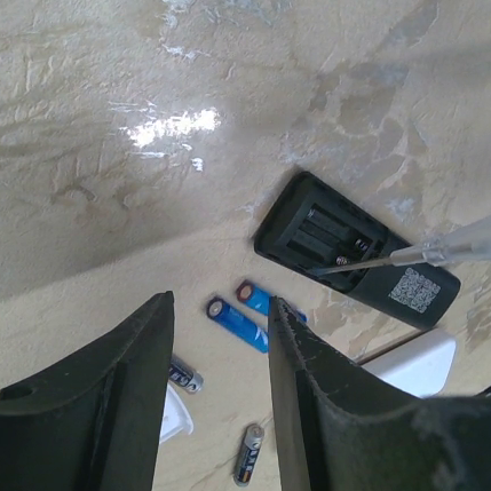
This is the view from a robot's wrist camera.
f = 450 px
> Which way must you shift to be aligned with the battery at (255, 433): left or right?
right
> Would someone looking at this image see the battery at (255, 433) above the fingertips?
no
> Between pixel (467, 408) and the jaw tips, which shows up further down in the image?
pixel (467, 408)
